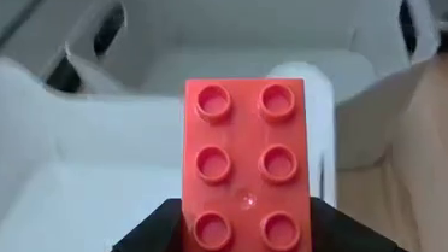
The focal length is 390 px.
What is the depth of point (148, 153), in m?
0.24
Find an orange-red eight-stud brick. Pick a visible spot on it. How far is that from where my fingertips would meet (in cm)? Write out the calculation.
Where the fingertips would meet: pixel (239, 218), depth: about 11.0 cm
Orange-red eight-stud brick: pixel (245, 201), depth: about 9.4 cm
Forward = object depth - fingertip depth = 9.4 - 11.0 = -1.6 cm
Right of the fingertips: about 0.0 cm
Down from the fingertips: about -0.7 cm
Straight-line distance = sqrt(forward^2 + right^2 + down^2) = sqrt((-1.6)^2 + 0.0^2 + (-0.7)^2) = 1.7 cm
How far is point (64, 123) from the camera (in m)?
0.23
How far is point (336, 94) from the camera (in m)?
0.29
